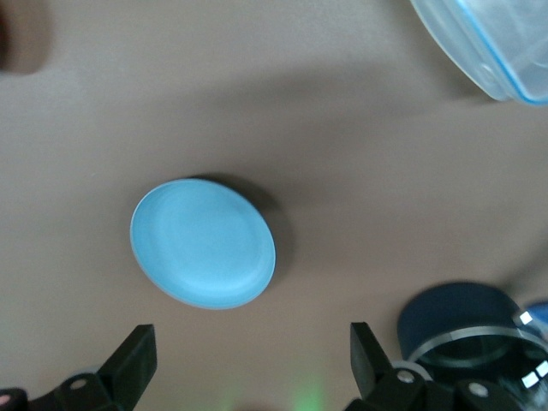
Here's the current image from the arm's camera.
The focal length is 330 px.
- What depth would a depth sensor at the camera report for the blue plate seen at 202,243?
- 46.1 centimeters
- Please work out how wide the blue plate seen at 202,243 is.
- 20.2 centimeters
